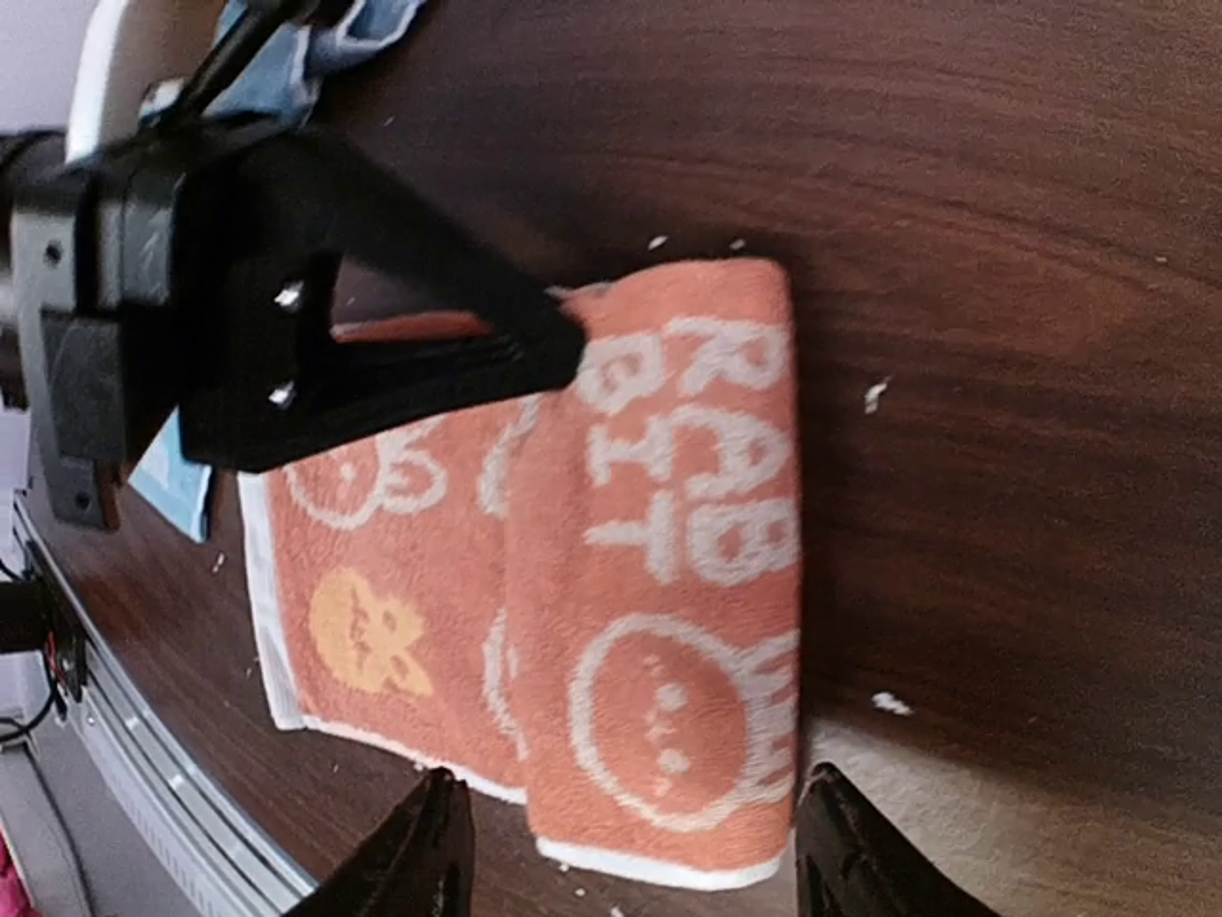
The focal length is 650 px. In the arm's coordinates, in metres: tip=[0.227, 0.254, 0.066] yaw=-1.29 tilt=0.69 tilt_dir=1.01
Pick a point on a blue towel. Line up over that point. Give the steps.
Blue towel: at (281, 81)
Going straight down, the gripper lands at: (713, 734)
Offset right in the picture ≈ -0.171 m
Offset up in the picture ≈ 0.221 m
Picture right, in the arm's axes = (cos(yaw), sin(yaw)) = (cos(-1.29), sin(-1.29)) = (0.277, -0.961)
Picture up, in the arm's axes = (-sin(yaw), cos(yaw)) = (0.961, 0.277)
Move = offset right × picture right + offset up × picture up = -0.171 × (0.277, -0.961) + 0.221 × (0.961, 0.277) = (0.165, 0.226) m
Goal = tip + move = (0.227, 0.254) + (0.165, 0.226) = (0.392, 0.480) m
Distance to move = √(0.165² + 0.226²) = 0.280 m
Lined up already (within 0.02 m)? 0.280 ≥ 0.02, so no
